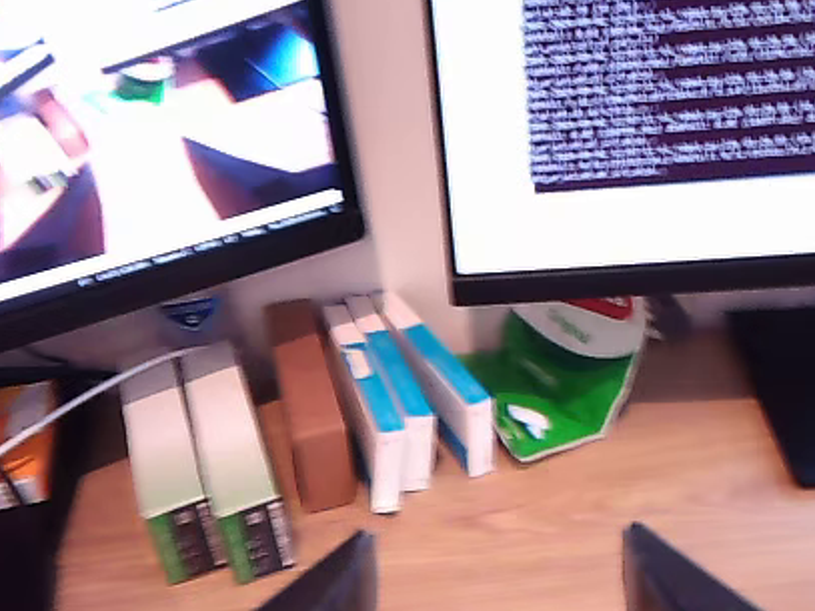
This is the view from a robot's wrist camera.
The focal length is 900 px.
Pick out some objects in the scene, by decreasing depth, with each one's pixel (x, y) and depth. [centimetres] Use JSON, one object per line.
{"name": "green plastic bag", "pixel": [561, 373], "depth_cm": 58.1}
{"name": "blue and white box", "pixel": [403, 387], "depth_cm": 52.5}
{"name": "blue and white box", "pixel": [463, 407], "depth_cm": 50.8}
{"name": "brown box", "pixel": [325, 475], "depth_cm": 50.4}
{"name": "blue and white box", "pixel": [377, 425], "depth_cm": 49.5}
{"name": "green and white box", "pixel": [235, 469], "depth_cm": 47.5}
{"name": "green and white box", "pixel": [173, 501], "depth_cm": 45.7}

